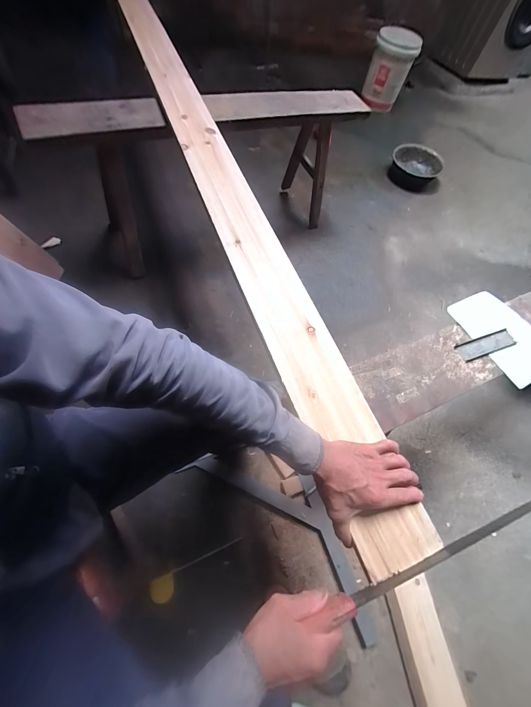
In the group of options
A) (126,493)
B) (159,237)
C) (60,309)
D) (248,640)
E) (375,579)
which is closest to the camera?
(60,309)

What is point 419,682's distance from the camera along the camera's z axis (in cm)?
63.9

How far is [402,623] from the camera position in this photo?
0.689 metres

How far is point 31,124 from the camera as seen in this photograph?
69.5cm

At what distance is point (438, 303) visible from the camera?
126.6 cm

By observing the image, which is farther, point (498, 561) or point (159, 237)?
point (159, 237)

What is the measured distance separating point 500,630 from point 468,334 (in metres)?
0.785

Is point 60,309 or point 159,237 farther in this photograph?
point 159,237

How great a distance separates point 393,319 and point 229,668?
4.004 feet

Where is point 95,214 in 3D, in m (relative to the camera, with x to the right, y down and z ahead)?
(-0.761, -0.625, 1.141)

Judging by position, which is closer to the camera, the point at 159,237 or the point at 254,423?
the point at 254,423

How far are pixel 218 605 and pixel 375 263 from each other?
1.456 m

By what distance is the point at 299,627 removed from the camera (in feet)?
1.035

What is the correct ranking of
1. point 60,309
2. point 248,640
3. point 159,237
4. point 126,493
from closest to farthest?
point 60,309
point 248,640
point 126,493
point 159,237

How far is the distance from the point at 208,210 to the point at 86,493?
1.984 feet

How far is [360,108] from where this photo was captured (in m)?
1.130

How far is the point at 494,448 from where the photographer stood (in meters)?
0.938

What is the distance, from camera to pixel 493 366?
21.12 inches

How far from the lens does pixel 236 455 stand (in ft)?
2.744

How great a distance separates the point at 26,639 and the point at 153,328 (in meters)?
0.424

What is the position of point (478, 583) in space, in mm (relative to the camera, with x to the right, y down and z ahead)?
(595, 644, 737)

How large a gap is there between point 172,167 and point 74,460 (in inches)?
51.87

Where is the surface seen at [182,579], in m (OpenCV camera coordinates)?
(-0.224, 0.609, 0.698)
